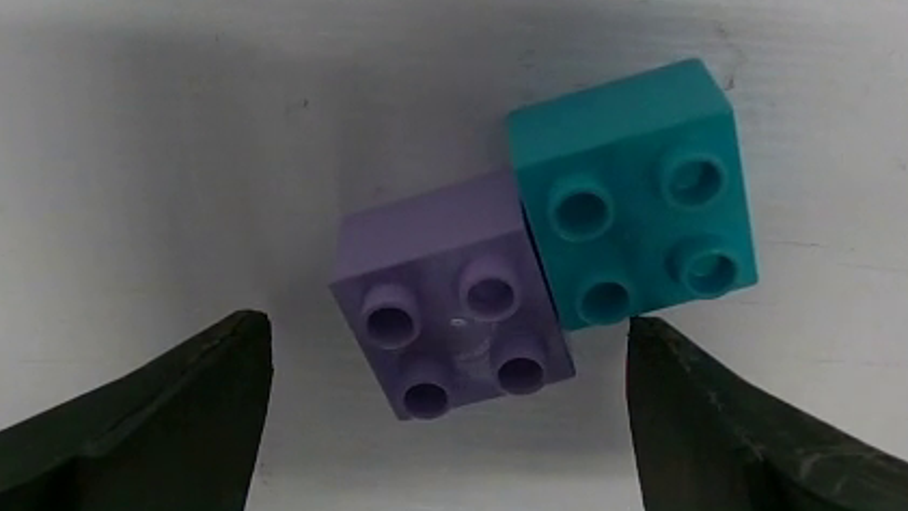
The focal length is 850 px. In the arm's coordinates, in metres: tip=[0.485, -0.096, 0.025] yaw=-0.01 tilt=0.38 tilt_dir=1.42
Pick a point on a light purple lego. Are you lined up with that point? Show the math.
Light purple lego: pixel (454, 324)
Spot straight below the gripper: (445, 334)
Offset right in the picture ≈ 0.002 m
Offset up in the picture ≈ 0.011 m
Picture right, in the arm's axes = (cos(yaw), sin(yaw)) = (cos(-0.01), sin(-0.01)) = (1.000, -0.010)
Picture up, in the arm's axes = (-sin(yaw), cos(yaw)) = (0.010, 1.000)
Move = offset right × picture right + offset up × picture up = 0.002 × (1.000, -0.010) + 0.011 × (0.010, 1.000) = (0.002, 0.011) m
Goal = tip + move = (0.485, -0.096) + (0.002, 0.011) = (0.487, -0.085) m
Distance to move = √(0.002² + 0.011²) = 0.011 m
Lined up (within 0.02 m)? 0.011 < 0.02, so yes
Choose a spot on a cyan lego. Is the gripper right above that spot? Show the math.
Cyan lego: pixel (630, 192)
Spot straight below the gripper: (445, 334)
Offset right in the picture ≈ 0.028 m
Offset up in the picture ≈ 0.033 m
Picture right, in the arm's axes = (cos(yaw), sin(yaw)) = (cos(-0.01), sin(-0.01)) = (1.000, -0.010)
Picture up, in the arm's axes = (-sin(yaw), cos(yaw)) = (0.010, 1.000)
Move = offset right × picture right + offset up × picture up = 0.028 × (1.000, -0.010) + 0.033 × (0.010, 1.000) = (0.028, 0.033) m
Goal = tip + move = (0.485, -0.096) + (0.028, 0.033) = (0.513, -0.063) m
Distance to move = √(0.028² + 0.033²) = 0.043 m
Lined up (within 0.02 m)? 0.043 ≥ 0.02, so no
